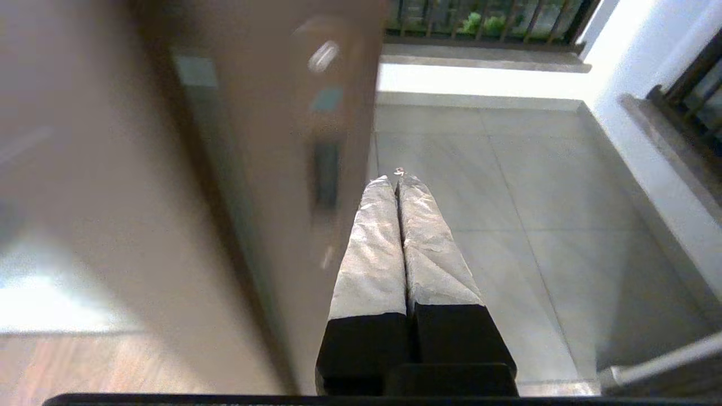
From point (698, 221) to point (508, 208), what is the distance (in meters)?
0.690

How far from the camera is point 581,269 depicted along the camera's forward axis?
1.435 meters

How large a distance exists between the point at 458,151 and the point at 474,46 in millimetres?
586

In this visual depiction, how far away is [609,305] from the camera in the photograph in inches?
53.61

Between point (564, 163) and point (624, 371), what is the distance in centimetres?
94.7

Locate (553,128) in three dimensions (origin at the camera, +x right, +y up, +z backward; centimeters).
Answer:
(97.0, 40.1, -185.1)

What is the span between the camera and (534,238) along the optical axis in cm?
149.6

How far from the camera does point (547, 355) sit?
1.245 m

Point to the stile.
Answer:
(271, 170)

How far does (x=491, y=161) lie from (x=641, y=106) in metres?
0.705

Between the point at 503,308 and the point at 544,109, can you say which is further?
the point at 544,109

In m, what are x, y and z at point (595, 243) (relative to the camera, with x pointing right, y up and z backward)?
(0.963, -0.145, -1.503)

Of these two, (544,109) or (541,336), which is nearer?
(541,336)

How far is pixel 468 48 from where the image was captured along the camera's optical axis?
185.9cm

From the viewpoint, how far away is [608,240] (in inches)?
59.73

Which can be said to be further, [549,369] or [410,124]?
[410,124]

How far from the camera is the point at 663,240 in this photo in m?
1.516

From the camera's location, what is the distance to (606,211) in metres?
1.594
